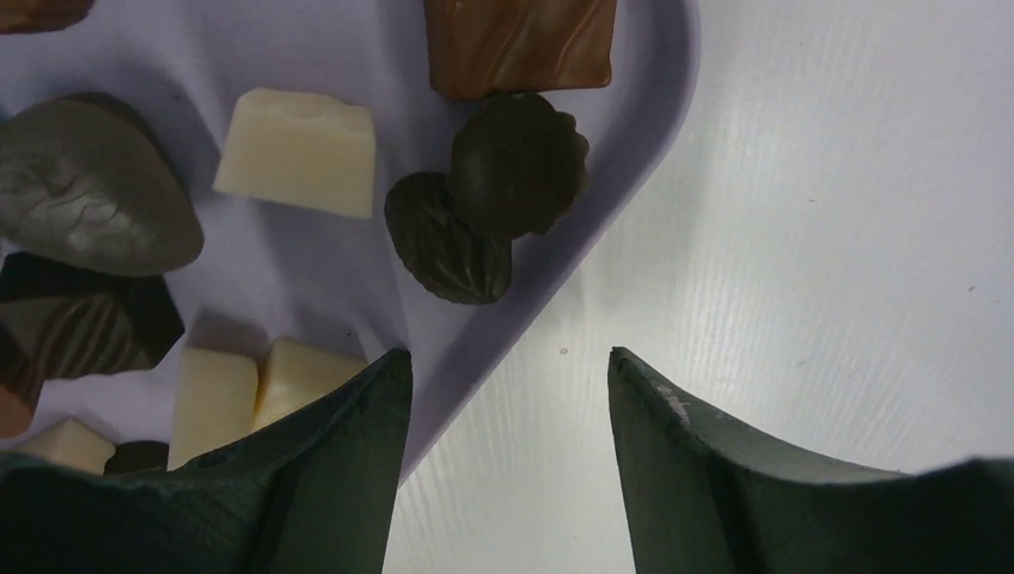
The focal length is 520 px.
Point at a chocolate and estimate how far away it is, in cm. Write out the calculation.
Position in the image: (456, 260)
Edges: (392, 188), (499, 297)
Size in pixels = √((499 - 392)² + (297 - 188)²) = 153 px
Physical size ≈ 3.5 cm
Distance = focal length × physical size / size in pixels = 520 × 3.5 / 153 = 11.9 cm
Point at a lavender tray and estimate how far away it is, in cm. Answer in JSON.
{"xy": [297, 275], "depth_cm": 12.6}
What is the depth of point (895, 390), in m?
0.230
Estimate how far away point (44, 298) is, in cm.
10.2
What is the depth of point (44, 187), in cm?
8.3
